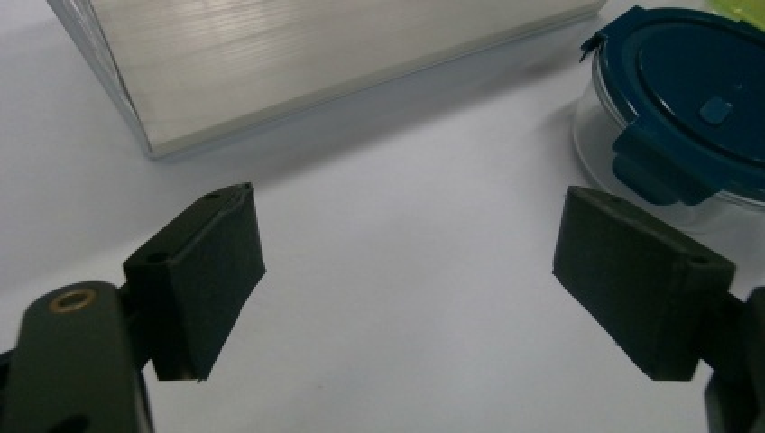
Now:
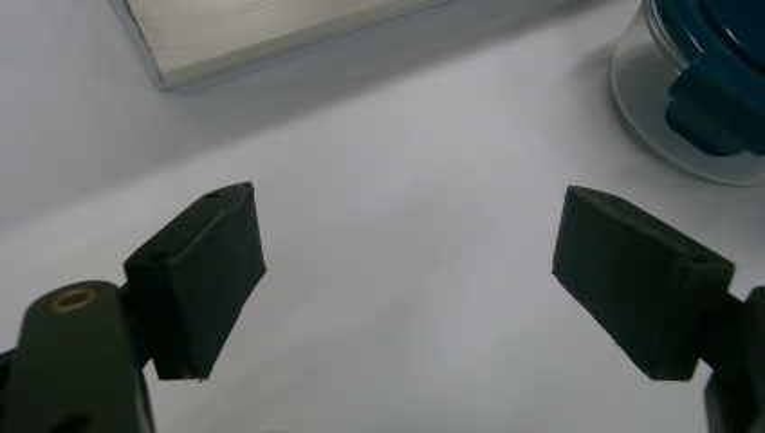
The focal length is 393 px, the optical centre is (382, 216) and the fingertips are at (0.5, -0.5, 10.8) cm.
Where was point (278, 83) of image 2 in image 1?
[262, 150]
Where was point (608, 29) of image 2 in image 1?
[571, 90]
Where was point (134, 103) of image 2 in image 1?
[125, 172]
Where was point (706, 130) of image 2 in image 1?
[646, 182]
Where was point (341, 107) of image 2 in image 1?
[323, 169]
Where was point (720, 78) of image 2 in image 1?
[651, 138]
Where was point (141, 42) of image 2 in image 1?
[133, 117]
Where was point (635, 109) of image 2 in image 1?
[593, 161]
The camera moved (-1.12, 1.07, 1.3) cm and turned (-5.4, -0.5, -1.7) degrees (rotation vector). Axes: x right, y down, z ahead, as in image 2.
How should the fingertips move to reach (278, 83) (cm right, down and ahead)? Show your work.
Same point in image 1: (262, 150)
Lens distortion: small
With the camera's turn undone = (262, 150) rotated by (5.4, 0.5, 1.7) degrees = (266, 108)
Disparity in y = 108 - 83 = 25 px
Pixels from centre = 108 - 216 = -108 px
Depth = (focal length · move down - pixels from centre · move ahead) / disparity = (393 · 1.07 - (-108) · 1.3) / 25 = (420.51 - (-140.4)) / 25 = 560.91 / 25 = 22.4 cm
Right of the camera = (x - centre x) · depth / focal length = (278 - 382) · 22.4 / 393 = -5.9 cm
Down from the camera = (y - centre y) · depth / focal length = (83 - 216) · 22.4 / 393 = -7.6 cm
From the fingertips = (right, down, depth) - fingertips = (-5.9, -7.6, 22.4) - (0.5, -0.5, 10.8) = (-6.4, -7.1, 11.6) cm
Between the fingers? no
